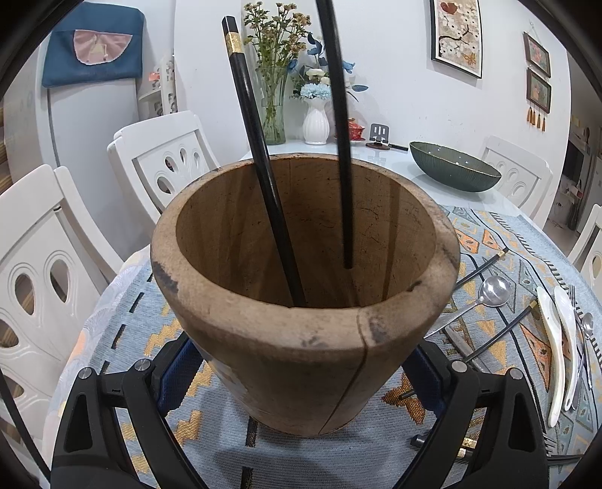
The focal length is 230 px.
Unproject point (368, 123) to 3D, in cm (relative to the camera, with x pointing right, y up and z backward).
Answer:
(27.8, 53.1, -80.3)

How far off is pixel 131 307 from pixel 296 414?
20.3cm

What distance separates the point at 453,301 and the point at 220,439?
228mm

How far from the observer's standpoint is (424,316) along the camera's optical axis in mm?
41

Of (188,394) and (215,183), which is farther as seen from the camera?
(188,394)

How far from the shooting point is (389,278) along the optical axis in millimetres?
103

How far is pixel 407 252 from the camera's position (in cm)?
8.4

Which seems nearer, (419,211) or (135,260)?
(419,211)

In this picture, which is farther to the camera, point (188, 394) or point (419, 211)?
point (188, 394)

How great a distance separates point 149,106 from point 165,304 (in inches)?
41.53

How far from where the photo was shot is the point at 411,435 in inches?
3.99

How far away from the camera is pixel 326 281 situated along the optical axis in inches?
5.64

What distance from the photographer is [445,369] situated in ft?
0.221

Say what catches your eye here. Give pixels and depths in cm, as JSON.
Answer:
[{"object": "cracked wooden pot", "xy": [304, 331], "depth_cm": 3.9}]

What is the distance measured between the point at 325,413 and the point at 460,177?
0.545 m

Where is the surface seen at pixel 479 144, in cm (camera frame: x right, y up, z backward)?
(86.9, 53.0, -77.4)

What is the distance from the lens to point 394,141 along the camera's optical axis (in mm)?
842

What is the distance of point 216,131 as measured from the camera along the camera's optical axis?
0.680 meters
